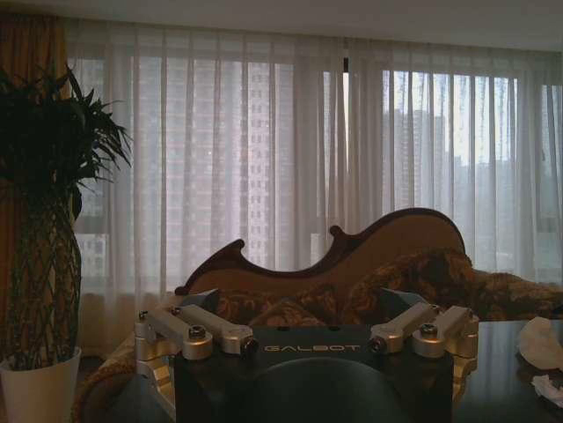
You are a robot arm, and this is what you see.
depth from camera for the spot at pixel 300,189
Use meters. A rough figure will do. 2.61 m from the camera.
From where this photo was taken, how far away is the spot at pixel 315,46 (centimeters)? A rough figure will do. Maybe 263 cm.
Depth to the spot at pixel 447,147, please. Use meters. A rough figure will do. About 2.78 m.
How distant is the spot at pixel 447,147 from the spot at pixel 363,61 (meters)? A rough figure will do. Somewhere around 0.96 m.
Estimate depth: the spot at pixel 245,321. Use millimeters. Estimated at 1632 mm.
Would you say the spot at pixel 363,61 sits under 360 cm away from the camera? yes
